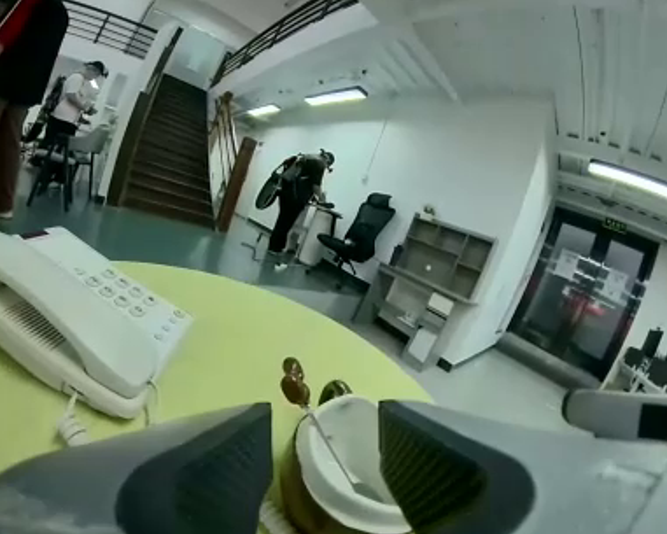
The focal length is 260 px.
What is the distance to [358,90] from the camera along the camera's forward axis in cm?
263.7

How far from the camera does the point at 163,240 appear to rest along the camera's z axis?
6.320ft

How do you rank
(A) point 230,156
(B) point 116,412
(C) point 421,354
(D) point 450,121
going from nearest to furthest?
(B) point 116,412 → (C) point 421,354 → (D) point 450,121 → (A) point 230,156

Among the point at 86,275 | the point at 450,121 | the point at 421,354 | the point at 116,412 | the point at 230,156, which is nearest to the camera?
the point at 116,412

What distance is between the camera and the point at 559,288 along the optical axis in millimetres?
3410

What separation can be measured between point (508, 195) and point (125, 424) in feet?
8.826

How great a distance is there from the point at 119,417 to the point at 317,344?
0.280 meters

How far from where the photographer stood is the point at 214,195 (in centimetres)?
355.2

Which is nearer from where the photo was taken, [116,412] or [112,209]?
[116,412]

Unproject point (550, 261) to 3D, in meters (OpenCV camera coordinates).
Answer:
(3.439, -0.088, 3.536)

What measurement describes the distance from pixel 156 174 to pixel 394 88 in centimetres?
318.0

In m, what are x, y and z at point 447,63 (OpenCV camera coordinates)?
(1.086, -1.913, 2.029)

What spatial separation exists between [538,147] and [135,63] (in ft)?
23.191

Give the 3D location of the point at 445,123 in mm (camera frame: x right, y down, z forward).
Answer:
(1204, -1533, 2512)

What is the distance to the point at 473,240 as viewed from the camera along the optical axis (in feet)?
7.269

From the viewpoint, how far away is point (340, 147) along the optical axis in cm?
345.6

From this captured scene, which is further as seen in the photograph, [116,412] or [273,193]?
[273,193]

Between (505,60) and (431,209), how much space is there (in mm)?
1540

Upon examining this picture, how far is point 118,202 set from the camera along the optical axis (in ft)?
7.375

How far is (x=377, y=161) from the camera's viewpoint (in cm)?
303.8

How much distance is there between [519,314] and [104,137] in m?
5.915

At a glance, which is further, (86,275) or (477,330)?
(477,330)

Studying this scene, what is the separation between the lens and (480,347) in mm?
2876
